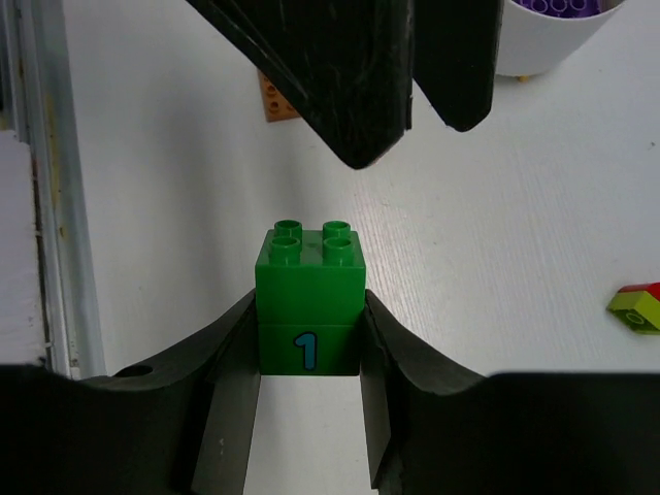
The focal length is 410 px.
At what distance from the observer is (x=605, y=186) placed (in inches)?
14.94

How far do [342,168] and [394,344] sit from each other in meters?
0.29

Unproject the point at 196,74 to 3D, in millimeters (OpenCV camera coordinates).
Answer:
(-124, -166, 371)

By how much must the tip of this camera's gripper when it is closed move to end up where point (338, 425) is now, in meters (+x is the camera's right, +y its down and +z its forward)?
(0.013, 0.124, 0.180)

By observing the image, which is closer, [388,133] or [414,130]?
[388,133]

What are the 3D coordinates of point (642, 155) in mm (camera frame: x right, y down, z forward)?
(303, -95, 387)

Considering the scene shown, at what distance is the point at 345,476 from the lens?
12.73 inches

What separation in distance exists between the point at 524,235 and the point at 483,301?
0.07 meters

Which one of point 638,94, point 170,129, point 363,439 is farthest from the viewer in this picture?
point 638,94

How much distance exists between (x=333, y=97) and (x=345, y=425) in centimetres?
30.6

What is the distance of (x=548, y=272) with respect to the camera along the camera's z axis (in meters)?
0.36

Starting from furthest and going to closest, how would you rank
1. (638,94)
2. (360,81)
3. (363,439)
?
(638,94)
(363,439)
(360,81)

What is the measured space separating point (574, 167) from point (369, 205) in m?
0.20

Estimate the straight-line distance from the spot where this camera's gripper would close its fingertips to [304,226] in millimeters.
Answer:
210

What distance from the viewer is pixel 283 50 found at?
7.6cm

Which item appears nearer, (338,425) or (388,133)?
(388,133)

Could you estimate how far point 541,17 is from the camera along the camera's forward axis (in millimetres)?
296

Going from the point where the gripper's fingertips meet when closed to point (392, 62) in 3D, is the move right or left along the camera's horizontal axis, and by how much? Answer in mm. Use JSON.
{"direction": "right", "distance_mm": 17}

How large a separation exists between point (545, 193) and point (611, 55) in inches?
6.63

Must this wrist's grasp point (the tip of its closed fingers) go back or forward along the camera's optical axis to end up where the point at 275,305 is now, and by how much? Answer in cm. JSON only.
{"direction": "back", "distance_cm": 3.1}

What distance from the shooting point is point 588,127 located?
38.8cm

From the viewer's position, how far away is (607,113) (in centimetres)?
39.2

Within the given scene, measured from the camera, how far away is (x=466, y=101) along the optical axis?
0.449 ft

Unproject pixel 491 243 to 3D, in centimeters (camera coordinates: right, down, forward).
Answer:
(14.5, -0.9, 36.3)

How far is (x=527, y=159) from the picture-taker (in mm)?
379

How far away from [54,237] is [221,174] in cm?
15.2
